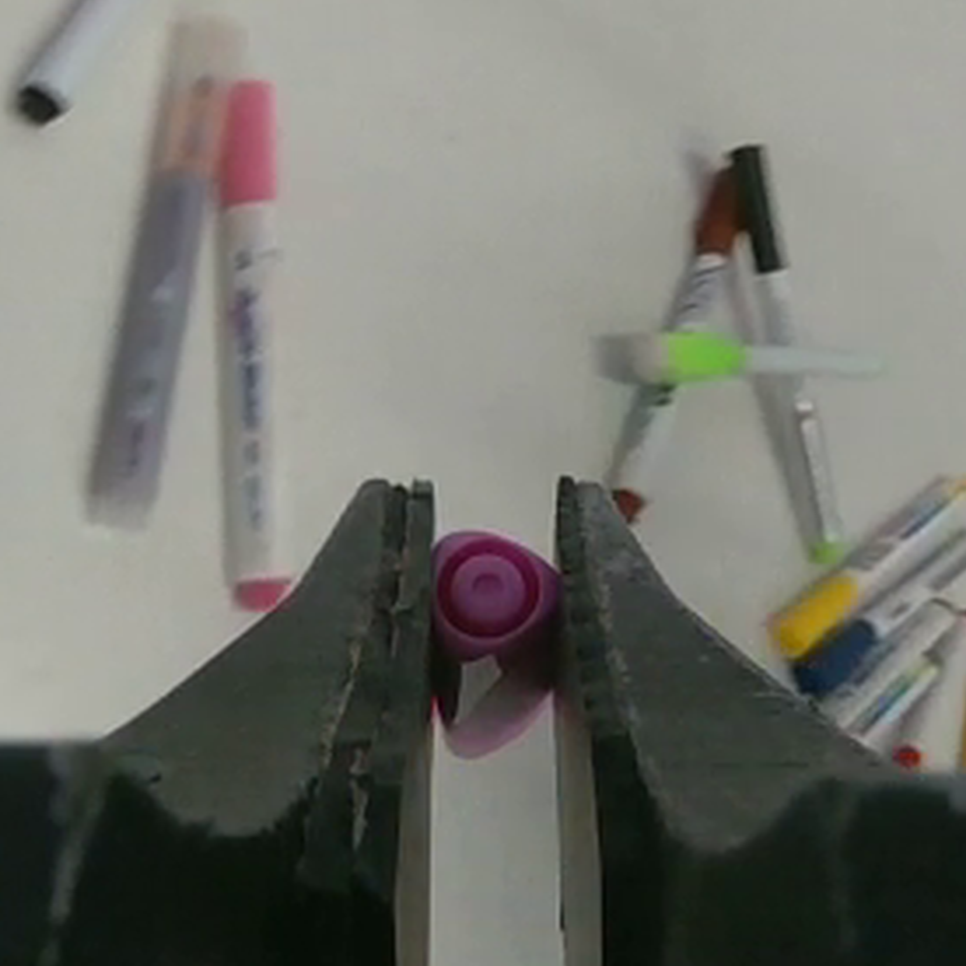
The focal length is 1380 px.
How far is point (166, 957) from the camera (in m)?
0.044
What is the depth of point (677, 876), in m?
0.044
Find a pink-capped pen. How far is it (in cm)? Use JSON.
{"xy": [246, 148], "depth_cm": 31.8}
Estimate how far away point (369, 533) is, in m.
0.122
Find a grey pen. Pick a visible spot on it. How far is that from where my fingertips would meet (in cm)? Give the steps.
Where the fingertips would meet: at (503, 512), depth ≈ 14.9 cm
Grey pen: at (208, 43), depth ≈ 32.0 cm
Forward = object depth − fingertip depth = 32.0 − 14.9 = 17.1 cm
Right of the fingertips ≈ -6.9 cm
Down from the fingertips ≈ -8.9 cm
Distance = √(forward² + right² + down²) = √(17.1² + (-6.9)² + (-8.9)²) = 20.5 cm
